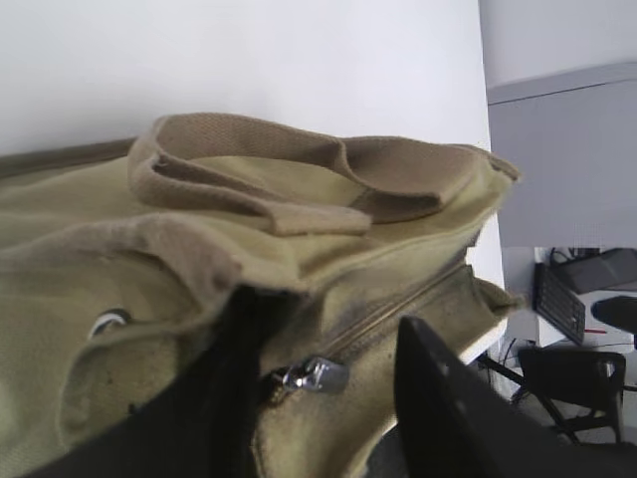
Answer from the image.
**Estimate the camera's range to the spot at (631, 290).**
I'd say 1349 mm.

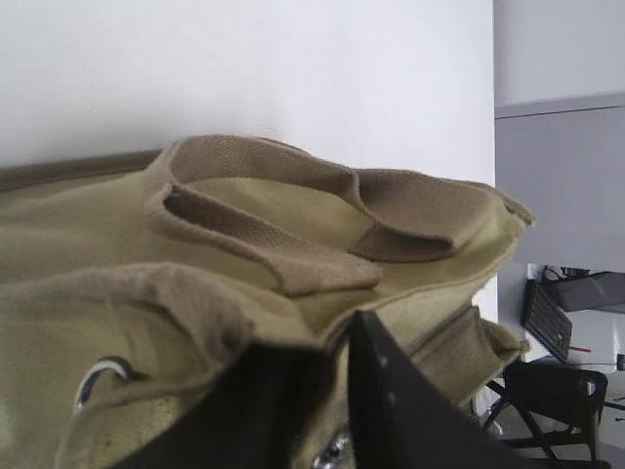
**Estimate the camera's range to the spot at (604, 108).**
I'd say 925 mm.

